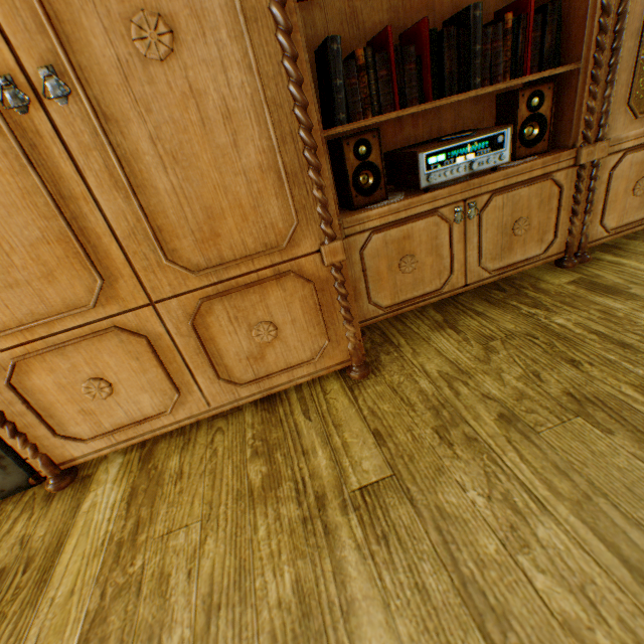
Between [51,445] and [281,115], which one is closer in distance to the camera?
[281,115]

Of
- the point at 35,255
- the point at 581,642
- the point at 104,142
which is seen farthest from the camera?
the point at 35,255

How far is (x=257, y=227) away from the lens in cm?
107

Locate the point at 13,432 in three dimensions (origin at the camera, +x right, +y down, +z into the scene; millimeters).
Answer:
(-1097, 392, 1146)

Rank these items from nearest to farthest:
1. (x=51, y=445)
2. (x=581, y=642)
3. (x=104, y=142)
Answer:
(x=581, y=642) < (x=104, y=142) < (x=51, y=445)

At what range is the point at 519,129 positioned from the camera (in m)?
1.55

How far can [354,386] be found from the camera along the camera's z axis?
1387mm

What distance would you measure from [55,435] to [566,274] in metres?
2.49

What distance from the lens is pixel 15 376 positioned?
1.08 metres

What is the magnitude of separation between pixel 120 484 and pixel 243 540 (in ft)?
2.00

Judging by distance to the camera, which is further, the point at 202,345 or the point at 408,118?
the point at 408,118

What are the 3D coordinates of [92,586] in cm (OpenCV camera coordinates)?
(-66, 76, 93)

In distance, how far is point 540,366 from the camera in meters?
1.24

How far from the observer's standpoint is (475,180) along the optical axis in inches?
58.3

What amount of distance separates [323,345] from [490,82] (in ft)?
4.48

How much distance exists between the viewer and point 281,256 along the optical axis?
113cm

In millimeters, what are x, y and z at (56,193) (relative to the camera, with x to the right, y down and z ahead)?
(-739, -358, 897)

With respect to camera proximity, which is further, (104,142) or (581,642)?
(104,142)

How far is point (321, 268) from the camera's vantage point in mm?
1192

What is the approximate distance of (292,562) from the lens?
33.9 inches

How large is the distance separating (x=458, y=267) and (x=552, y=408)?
82cm

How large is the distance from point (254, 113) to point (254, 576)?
128 centimetres

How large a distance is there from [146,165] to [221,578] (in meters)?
1.16
